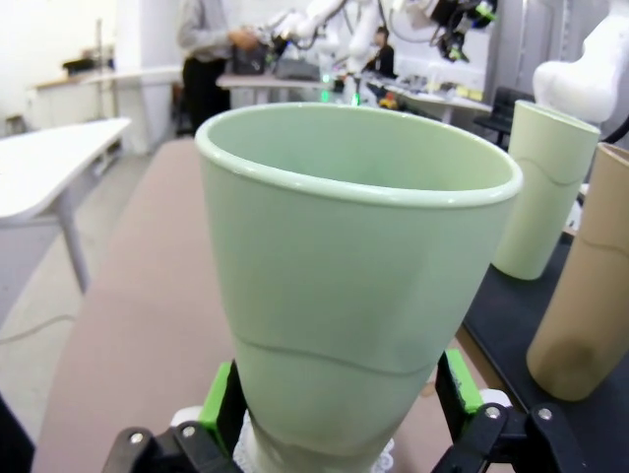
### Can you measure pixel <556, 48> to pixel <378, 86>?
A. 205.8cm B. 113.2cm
A

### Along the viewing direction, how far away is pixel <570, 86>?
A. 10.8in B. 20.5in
B

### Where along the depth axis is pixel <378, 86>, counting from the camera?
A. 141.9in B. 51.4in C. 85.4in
C

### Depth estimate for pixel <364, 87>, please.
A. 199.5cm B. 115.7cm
A

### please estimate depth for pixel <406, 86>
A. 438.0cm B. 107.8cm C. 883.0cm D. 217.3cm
D

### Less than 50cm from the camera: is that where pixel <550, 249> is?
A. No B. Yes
B

